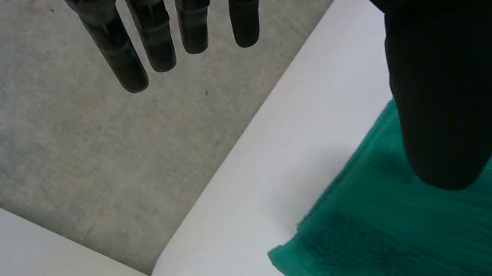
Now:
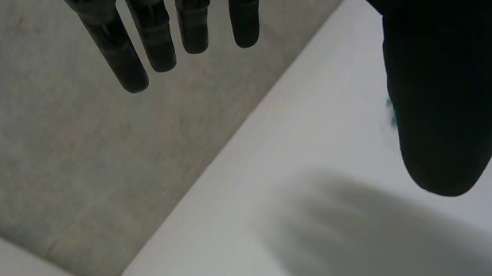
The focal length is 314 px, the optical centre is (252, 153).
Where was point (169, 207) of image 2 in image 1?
[201, 184]
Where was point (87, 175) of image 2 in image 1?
[116, 156]
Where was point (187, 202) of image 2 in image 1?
[220, 177]
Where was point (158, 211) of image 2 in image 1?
[191, 189]
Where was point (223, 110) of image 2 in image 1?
[249, 79]
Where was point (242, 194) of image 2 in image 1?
[283, 160]
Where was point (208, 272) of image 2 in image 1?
[257, 243]
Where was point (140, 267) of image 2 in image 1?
[178, 246]
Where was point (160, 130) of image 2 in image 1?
[186, 104]
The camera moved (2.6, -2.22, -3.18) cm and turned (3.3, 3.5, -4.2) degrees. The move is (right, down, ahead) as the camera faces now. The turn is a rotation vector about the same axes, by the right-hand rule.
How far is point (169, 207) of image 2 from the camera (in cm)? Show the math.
Same point in image 1: (201, 184)
Lens distortion: small
Corrected for the turn = (201, 184) rotated by (-3.3, -3.5, 4.2) degrees = (178, 198)
Disparity in x = 178 - 169 = 9 px, too small to triangulate
Depth by eye: about 63.1 cm
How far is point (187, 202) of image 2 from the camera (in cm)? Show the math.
Same point in image 1: (220, 177)
Lens distortion: small
Corrected for the turn = (220, 177) rotated by (-3.3, -3.5, 4.2) degrees = (198, 192)
Disparity in x = 198 - 187 = 11 px
Pixels from centre = 198 - 252 = -54 px
Depth = (focal length * move right - pixels from centre * move ahead) / disparity = (314 * 2.6 - (-54) * (-3.18)) / 11 = (816.4 - 171.72) / 11 = 644.68 / 11 = 58.6 cm
